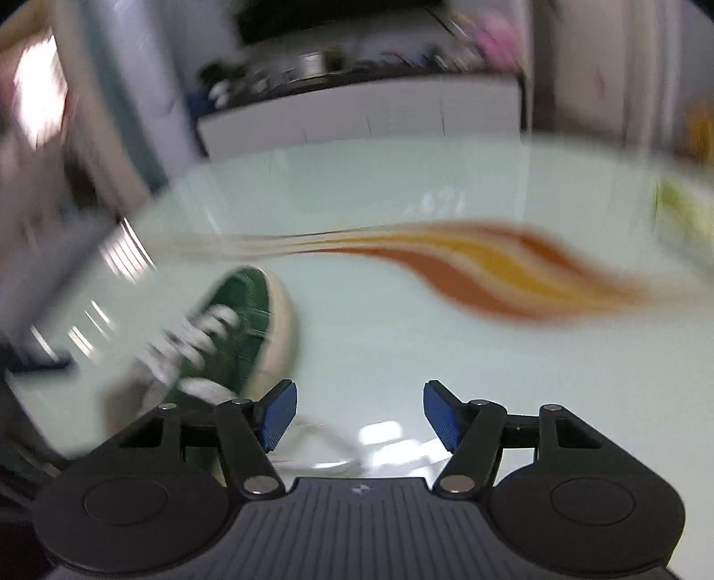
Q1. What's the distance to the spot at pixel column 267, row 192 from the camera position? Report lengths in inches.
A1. I'd estimate 21.7 inches.

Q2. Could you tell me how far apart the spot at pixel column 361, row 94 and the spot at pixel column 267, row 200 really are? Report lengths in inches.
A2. Estimated: 56.7 inches.

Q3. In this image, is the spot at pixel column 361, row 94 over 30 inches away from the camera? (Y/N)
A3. Y

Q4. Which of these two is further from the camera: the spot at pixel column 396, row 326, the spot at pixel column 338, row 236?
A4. Probably the spot at pixel column 338, row 236.

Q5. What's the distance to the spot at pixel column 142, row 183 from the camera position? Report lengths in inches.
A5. 77.3 inches or so.

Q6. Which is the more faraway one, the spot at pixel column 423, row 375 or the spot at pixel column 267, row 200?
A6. The spot at pixel column 267, row 200.

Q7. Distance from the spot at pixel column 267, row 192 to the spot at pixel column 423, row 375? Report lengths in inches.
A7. About 17.6 inches, straight-line.

